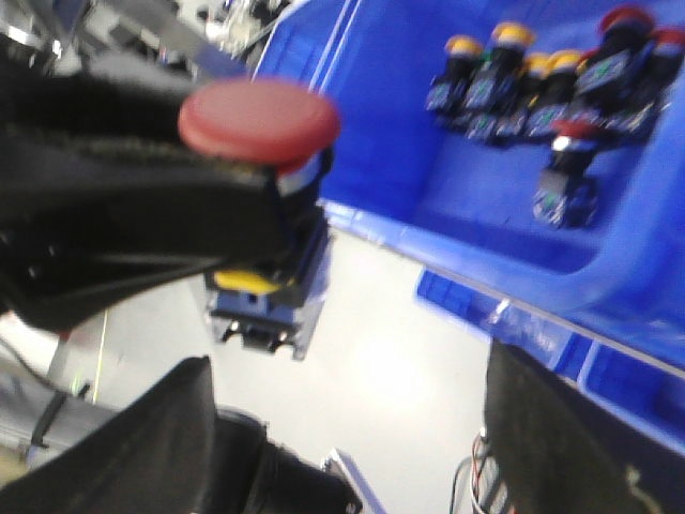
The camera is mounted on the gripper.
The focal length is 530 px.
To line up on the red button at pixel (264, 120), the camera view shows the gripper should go up.
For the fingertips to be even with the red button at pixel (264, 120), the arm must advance 0.029 meters.
